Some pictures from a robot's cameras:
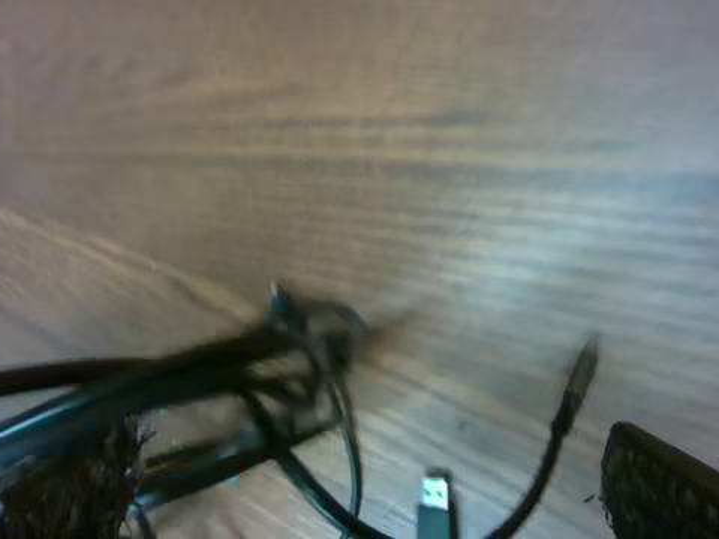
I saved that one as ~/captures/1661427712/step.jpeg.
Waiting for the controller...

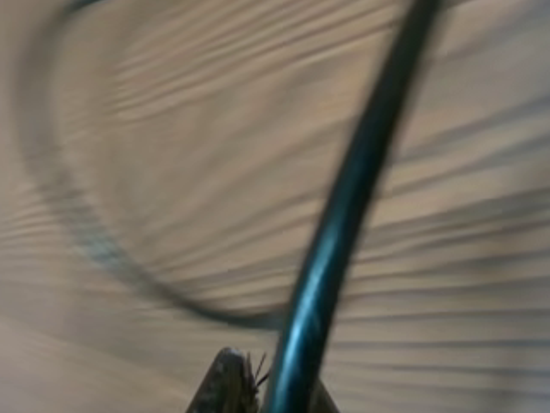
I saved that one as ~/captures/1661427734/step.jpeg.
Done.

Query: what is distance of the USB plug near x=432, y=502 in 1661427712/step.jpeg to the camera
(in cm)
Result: 22.3 centimetres
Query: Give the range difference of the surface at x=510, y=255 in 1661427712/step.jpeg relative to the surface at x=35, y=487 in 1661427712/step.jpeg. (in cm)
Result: 14.8 centimetres
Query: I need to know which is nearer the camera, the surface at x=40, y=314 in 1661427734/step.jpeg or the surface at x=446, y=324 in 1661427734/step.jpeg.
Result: the surface at x=446, y=324 in 1661427734/step.jpeg
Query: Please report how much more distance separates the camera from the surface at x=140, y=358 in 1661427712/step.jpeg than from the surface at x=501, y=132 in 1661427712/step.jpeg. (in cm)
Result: 8.2 centimetres
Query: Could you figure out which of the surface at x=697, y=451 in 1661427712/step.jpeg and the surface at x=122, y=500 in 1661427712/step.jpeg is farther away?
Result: the surface at x=697, y=451 in 1661427712/step.jpeg
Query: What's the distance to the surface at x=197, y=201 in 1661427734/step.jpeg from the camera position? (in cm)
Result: 22.3 centimetres
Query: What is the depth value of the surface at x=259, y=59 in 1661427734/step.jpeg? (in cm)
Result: 18.2 centimetres
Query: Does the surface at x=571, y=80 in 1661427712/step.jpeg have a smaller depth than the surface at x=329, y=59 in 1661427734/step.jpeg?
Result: no
